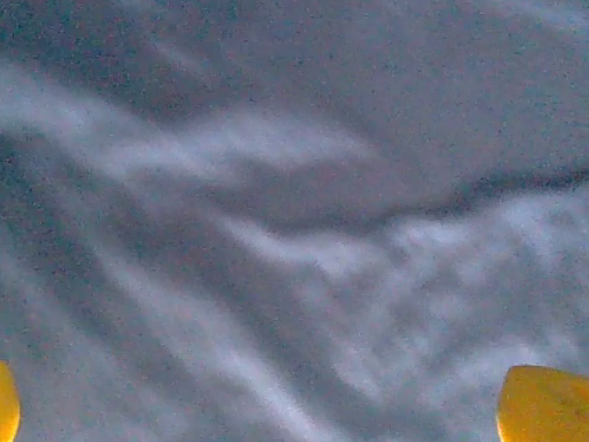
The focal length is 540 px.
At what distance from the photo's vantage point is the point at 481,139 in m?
0.187

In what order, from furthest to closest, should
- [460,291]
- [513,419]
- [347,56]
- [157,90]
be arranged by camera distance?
[460,291] > [347,56] > [157,90] > [513,419]

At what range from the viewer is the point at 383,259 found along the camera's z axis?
0.178 metres

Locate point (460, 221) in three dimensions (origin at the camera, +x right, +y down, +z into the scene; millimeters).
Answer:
(58, 0, 194)

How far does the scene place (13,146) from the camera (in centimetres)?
10.6

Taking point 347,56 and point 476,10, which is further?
point 476,10

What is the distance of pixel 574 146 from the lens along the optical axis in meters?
0.219

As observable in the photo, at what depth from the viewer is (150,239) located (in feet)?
0.427

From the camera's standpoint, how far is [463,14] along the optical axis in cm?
16.5

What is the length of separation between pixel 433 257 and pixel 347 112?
0.067 m

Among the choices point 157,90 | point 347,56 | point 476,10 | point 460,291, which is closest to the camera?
point 157,90

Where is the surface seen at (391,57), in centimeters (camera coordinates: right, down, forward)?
(2.7, -4.7, 15.4)

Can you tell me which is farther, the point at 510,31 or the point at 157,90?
the point at 510,31

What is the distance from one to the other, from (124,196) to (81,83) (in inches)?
1.08

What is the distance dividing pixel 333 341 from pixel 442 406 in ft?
0.245

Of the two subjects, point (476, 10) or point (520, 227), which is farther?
point (520, 227)

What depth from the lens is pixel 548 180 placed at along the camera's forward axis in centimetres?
21.6

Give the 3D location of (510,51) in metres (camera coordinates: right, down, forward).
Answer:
(0.071, -0.056, 0.182)

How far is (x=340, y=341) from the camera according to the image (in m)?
0.179

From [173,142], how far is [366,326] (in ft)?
0.311

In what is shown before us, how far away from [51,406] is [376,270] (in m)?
0.103

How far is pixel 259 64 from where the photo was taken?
5.20 inches

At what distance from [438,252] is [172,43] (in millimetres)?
119
